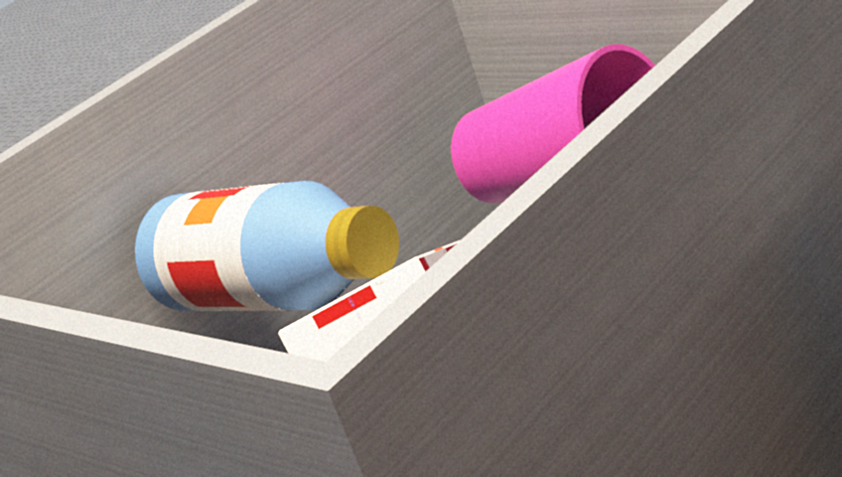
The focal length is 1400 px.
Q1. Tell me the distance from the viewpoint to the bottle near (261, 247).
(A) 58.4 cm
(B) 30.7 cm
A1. A

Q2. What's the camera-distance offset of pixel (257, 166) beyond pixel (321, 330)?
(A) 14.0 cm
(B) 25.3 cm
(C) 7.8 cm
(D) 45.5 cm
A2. A

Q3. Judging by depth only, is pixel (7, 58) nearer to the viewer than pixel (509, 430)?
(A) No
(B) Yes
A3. A

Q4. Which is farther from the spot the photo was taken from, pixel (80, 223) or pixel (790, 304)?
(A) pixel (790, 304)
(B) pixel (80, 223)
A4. B

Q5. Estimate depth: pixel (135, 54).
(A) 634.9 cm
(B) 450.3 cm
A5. B

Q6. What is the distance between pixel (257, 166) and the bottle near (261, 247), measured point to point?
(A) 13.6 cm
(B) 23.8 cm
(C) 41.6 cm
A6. A

